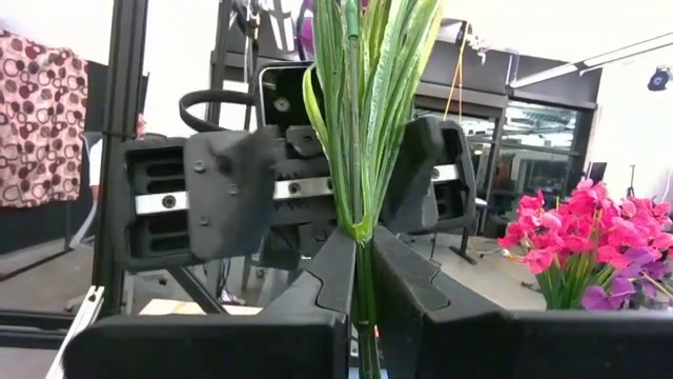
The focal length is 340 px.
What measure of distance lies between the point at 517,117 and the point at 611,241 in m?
4.921

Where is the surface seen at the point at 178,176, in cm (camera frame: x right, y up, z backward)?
(-7.8, 0.5, -16.9)

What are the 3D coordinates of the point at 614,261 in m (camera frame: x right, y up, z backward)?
(0.254, -0.069, -0.305)

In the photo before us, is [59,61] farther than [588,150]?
No

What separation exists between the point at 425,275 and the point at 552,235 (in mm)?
293

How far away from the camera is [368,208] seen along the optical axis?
102 mm

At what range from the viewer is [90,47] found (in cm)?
303.5

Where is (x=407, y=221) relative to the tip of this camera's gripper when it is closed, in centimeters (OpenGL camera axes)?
(2.4, 0.2, -5.0)

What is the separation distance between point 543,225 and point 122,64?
590 millimetres

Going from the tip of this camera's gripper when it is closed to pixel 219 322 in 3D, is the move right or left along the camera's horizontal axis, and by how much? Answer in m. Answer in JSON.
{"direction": "left", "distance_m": 0.022}

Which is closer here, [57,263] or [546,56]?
[57,263]

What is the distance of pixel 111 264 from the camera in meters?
0.534

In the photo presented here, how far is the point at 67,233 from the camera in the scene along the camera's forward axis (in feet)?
10.346

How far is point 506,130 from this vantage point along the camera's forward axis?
4.594 metres

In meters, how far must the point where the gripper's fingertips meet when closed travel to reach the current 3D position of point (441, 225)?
0.088

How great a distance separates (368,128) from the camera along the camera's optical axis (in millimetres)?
105

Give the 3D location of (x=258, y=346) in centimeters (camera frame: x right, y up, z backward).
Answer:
(-0.7, -1.6, -3.3)

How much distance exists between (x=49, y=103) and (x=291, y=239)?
141.55 inches

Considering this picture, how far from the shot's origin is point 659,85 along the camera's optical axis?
13.087ft

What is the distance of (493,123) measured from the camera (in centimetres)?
455.3

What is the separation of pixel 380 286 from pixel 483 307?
33 mm

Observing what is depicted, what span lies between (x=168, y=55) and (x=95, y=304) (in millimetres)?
3748

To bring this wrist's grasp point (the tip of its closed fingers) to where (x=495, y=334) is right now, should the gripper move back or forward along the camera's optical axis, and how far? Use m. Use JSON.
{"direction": "back", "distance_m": 0.069}

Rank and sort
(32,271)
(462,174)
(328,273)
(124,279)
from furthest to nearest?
(32,271) > (124,279) > (462,174) > (328,273)

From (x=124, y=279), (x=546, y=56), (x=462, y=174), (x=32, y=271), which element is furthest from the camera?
(x=546, y=56)

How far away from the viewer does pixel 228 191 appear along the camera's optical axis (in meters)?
0.156
